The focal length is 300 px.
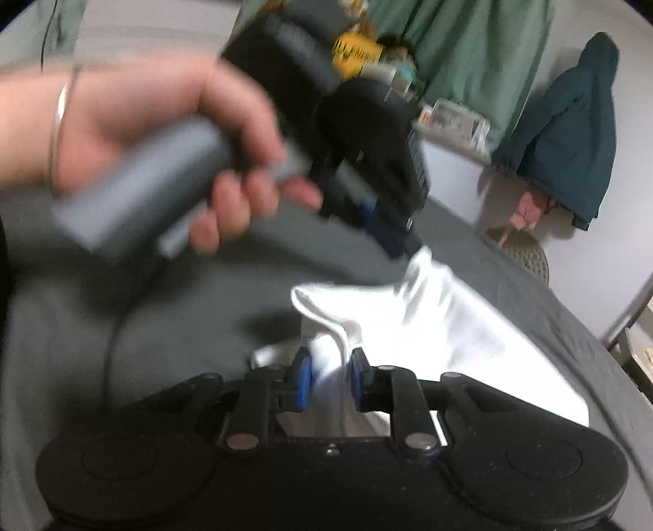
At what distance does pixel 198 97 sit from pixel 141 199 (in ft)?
0.132

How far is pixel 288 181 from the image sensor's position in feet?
0.457

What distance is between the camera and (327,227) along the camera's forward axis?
0.341m

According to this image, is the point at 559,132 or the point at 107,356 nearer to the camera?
the point at 107,356

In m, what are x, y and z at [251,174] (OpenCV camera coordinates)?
(-0.033, -0.044, 0.115)

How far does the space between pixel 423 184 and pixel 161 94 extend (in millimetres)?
120

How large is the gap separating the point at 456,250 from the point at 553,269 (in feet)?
4.289

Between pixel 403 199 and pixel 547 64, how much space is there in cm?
137.4

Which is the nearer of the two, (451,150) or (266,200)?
(266,200)

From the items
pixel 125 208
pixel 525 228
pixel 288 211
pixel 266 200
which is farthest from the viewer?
pixel 525 228

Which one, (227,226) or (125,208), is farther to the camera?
(227,226)

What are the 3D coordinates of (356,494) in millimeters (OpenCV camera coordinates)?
(4, 36, 44)

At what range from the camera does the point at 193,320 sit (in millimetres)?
184

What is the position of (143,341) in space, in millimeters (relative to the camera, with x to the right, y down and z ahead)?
(-114, 34, 156)

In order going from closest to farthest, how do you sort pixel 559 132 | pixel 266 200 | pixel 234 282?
pixel 266 200 → pixel 234 282 → pixel 559 132

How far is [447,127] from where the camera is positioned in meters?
1.053

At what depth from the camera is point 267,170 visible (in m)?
0.120

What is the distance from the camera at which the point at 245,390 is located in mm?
81

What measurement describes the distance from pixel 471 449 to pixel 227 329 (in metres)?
0.169

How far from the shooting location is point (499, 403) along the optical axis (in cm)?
7.3

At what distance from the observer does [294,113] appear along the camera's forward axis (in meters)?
0.115

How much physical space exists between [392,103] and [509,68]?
125.4cm

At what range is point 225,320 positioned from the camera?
0.195m
